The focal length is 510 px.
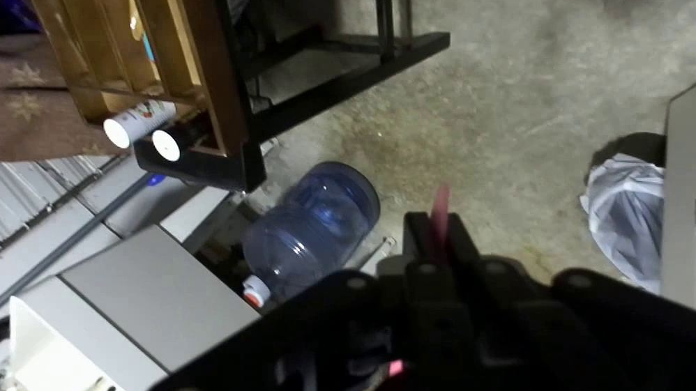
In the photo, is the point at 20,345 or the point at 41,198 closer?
the point at 20,345

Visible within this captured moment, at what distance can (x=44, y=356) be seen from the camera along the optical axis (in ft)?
3.94

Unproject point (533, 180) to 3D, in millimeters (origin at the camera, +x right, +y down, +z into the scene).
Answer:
(465, -39, 1290)

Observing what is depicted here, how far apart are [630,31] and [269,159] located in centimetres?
107.3

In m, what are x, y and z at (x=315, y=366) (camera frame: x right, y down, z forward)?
(-0.007, 0.035, 0.106)

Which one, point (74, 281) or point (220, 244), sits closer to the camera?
point (74, 281)

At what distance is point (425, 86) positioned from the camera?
4.239 ft

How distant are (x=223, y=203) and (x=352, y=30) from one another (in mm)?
610

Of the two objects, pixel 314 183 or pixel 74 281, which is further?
pixel 314 183

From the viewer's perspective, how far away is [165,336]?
103.5cm

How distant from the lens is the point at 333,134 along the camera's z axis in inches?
59.34

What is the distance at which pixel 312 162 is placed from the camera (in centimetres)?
160.0

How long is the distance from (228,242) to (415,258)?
1.55m

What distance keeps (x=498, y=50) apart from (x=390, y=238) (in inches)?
27.72

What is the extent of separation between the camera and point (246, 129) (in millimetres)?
710

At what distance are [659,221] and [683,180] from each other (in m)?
0.14

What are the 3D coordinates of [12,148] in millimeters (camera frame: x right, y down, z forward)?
(-887, -126, 1346)

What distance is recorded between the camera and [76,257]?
4.902ft

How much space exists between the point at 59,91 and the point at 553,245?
1396 millimetres

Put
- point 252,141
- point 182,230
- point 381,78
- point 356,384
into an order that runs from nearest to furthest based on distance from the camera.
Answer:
point 356,384
point 252,141
point 381,78
point 182,230

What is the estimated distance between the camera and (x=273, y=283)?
135.0 cm

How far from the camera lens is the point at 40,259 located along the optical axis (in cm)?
143.9

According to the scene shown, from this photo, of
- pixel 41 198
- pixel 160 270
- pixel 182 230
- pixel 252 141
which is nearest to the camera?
pixel 252 141
